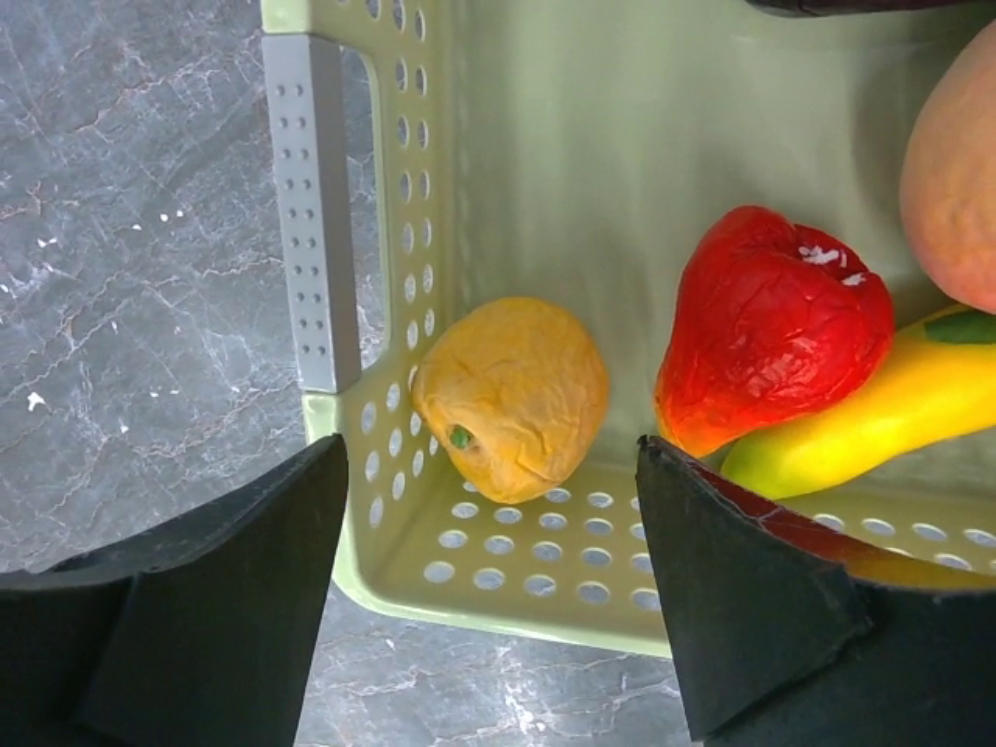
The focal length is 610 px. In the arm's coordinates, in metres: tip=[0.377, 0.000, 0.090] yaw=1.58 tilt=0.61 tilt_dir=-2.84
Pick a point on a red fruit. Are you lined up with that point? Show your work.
Red fruit: at (783, 318)
Spot straight below the gripper: (503, 419)
Offset right in the picture ~ 0.067 m
Offset up in the picture ~ 0.030 m
Picture right, in the arm's axes = (cos(yaw), sin(yaw)) = (cos(1.58), sin(1.58)) = (-0.009, 1.000)
Picture up, in the arm's axes = (-sin(yaw), cos(yaw)) = (-1.000, -0.009)
Move = offset right * picture right + offset up * picture up = 0.067 * (-0.009, 1.000) + 0.030 * (-1.000, -0.009) = (-0.031, 0.067) m
New position = tip + move = (0.377, 0.000) + (-0.031, 0.067) = (0.346, 0.067) m
Length of the move = sqrt((-0.031)**2 + 0.067**2) = 0.074 m
Lined up (within 0.02 m)? 0.074 >= 0.02, so no
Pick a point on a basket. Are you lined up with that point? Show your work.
Basket: at (582, 133)
Spot straight below the gripper: (503, 419)
Offset right in the picture ~ 0.014 m
Offset up in the picture ~ 0.077 m
Picture right, in the arm's axes = (cos(yaw), sin(yaw)) = (cos(1.58), sin(1.58)) = (-0.009, 1.000)
Picture up, in the arm's axes = (-sin(yaw), cos(yaw)) = (-1.000, -0.009)
Move = offset right * picture right + offset up * picture up = 0.014 * (-0.009, 1.000) + 0.077 * (-1.000, -0.009) = (-0.077, 0.013) m
New position = tip + move = (0.377, 0.000) + (-0.077, 0.013) = (0.300, 0.013) m
Length of the move = sqrt((-0.077)**2 + 0.013**2) = 0.078 m
Lined up (within 0.02 m)? 0.078 >= 0.02, so no
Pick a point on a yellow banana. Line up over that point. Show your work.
Yellow banana: at (931, 392)
Spot straight below the gripper: (503, 419)
Offset right in the picture ~ 0.114 m
Offset up in the picture ~ 0.007 m
Picture right, in the arm's axes = (cos(yaw), sin(yaw)) = (cos(1.58), sin(1.58)) = (-0.009, 1.000)
Picture up, in the arm's axes = (-sin(yaw), cos(yaw)) = (-1.000, -0.009)
Move = offset right * picture right + offset up * picture up = 0.114 * (-0.009, 1.000) + 0.007 * (-1.000, -0.009) = (-0.008, 0.114) m
New position = tip + move = (0.377, 0.000) + (-0.008, 0.114) = (0.369, 0.114) m
Length of the move = sqrt((-0.008)**2 + 0.114**2) = 0.114 m
Lined up already (within 0.02 m)? 0.114 >= 0.02, so no
